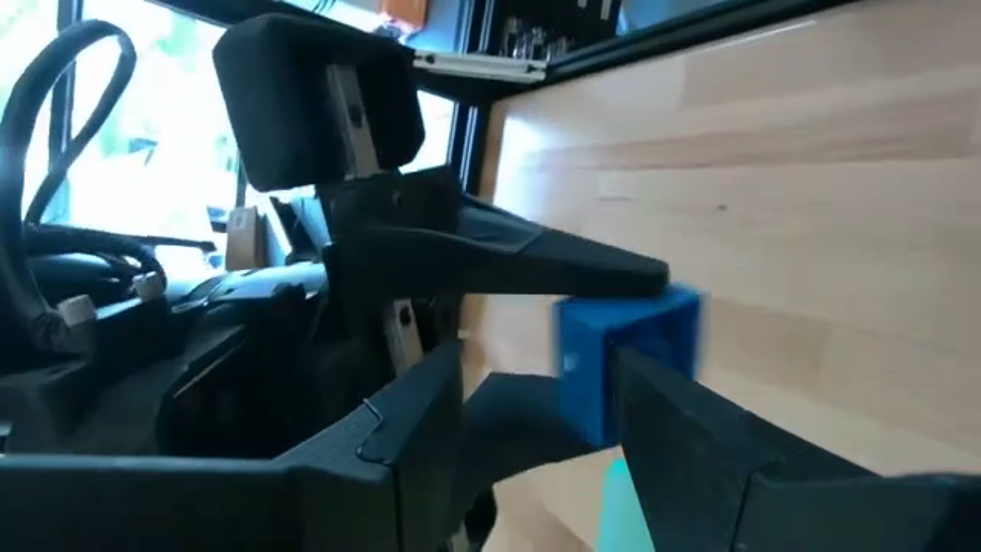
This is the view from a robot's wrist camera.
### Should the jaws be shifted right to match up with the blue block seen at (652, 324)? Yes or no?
Yes

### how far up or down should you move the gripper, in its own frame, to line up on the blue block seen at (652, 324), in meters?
0.004m up in the tool frame.

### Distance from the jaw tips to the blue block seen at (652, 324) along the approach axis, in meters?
0.014m from the fingertips.

